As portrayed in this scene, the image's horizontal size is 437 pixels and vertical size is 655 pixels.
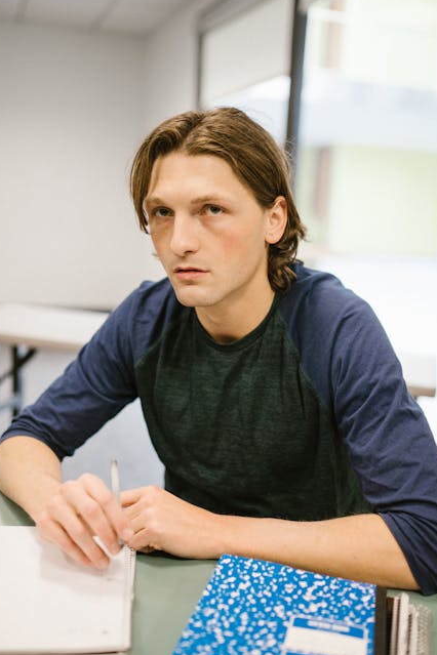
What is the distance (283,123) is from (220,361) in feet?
8.57

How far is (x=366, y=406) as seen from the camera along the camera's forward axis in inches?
37.4

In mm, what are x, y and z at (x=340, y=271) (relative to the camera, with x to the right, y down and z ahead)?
(806, -374, 4140)

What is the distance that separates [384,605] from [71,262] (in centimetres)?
542

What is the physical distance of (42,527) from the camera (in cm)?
81

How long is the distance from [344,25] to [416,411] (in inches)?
124

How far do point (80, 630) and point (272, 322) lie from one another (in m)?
0.63

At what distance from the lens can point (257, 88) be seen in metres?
4.03

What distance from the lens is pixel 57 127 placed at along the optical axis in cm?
559

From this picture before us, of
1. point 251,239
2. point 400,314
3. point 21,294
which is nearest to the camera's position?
point 251,239

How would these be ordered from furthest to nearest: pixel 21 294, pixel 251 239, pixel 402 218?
pixel 21 294 > pixel 402 218 > pixel 251 239

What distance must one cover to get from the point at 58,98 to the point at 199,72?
5.48 ft

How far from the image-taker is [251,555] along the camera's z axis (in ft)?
2.68

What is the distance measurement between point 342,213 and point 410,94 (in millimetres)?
1060

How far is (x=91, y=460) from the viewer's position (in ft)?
10.4

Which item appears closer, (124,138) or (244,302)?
(244,302)

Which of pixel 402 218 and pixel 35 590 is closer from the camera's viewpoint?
pixel 35 590

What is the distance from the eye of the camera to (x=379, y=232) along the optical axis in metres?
4.40

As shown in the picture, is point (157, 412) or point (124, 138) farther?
point (124, 138)

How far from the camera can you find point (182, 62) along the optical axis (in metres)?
4.82

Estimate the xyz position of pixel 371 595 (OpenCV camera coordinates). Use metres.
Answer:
(0.17, 0.31, 0.71)

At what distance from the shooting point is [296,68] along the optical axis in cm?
329

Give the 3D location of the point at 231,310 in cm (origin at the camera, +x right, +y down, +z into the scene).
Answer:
(2, -3, 114)
